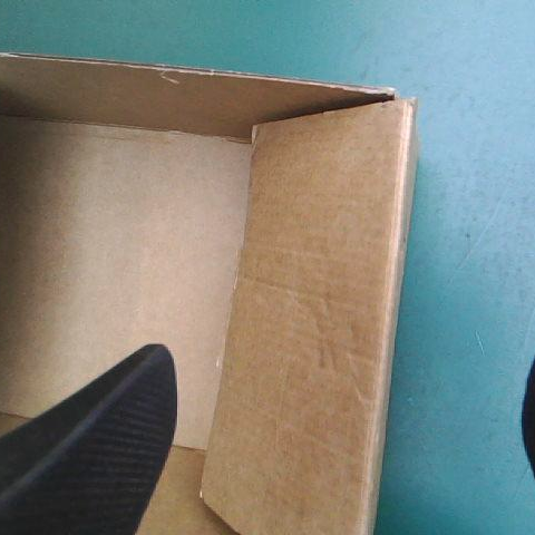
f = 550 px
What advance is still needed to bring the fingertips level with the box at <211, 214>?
7.6 in

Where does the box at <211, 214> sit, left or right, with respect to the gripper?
Left

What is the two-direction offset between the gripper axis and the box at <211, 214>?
Left 3.0 in, then down 0.9 in

